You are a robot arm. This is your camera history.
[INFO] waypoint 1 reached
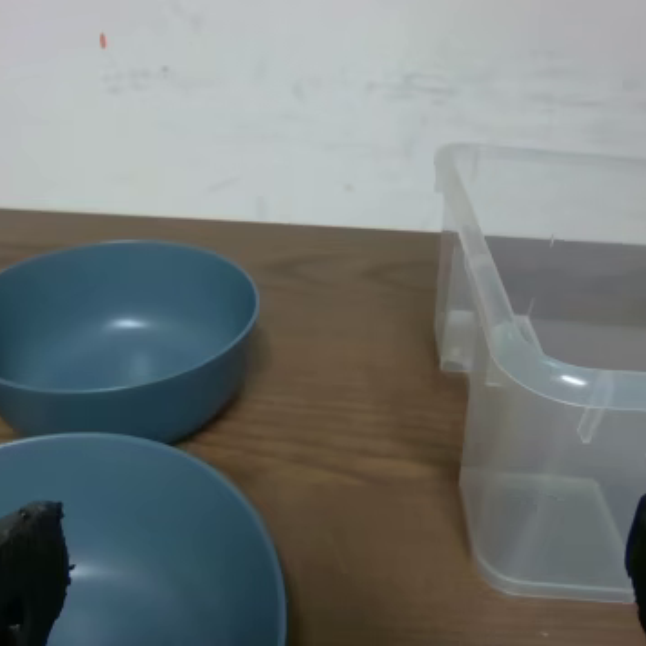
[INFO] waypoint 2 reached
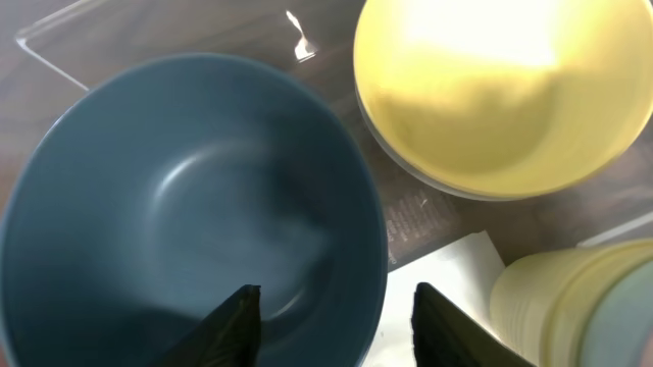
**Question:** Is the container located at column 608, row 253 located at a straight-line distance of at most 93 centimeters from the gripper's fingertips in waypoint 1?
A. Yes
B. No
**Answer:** A

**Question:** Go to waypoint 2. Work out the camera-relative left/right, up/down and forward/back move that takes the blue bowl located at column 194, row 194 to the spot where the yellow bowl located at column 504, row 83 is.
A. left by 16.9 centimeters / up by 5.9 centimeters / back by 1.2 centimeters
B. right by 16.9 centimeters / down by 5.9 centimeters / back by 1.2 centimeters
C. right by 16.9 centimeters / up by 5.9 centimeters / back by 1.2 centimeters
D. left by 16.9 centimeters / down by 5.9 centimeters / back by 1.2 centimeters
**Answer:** C

